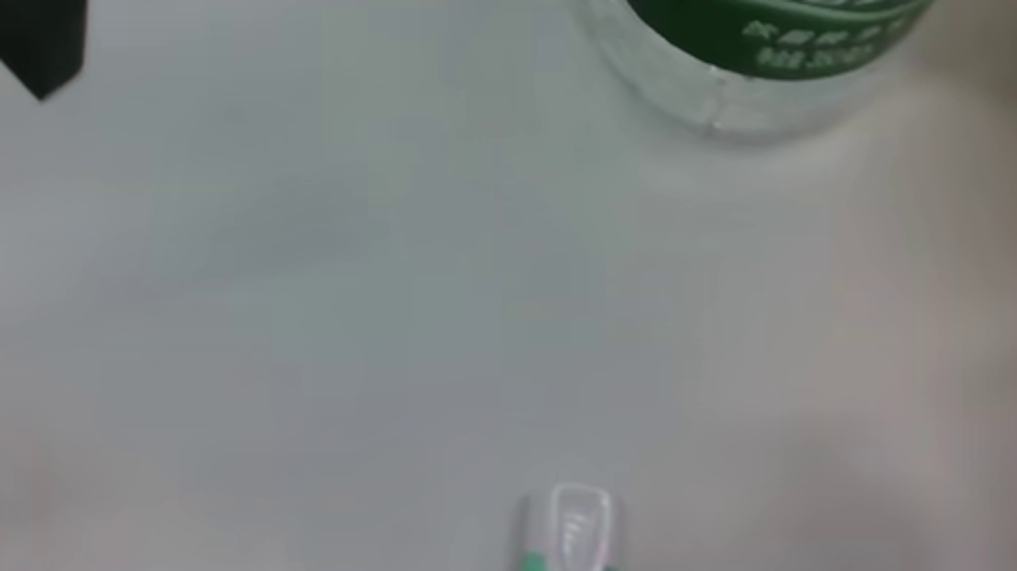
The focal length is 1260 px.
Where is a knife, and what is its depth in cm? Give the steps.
Location: (570, 551)
Opposite edges: (517, 547), (616, 547)
Apparent size = 616 - 517 = 99 px
Real size ≈ 1.5 cm
Distance from the camera = focal length × real size / apparent size = 1260 × 1.5 / 99 = 19.1 cm
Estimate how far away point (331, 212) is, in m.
0.232
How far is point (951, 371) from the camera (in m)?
0.222
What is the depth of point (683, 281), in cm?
22.8
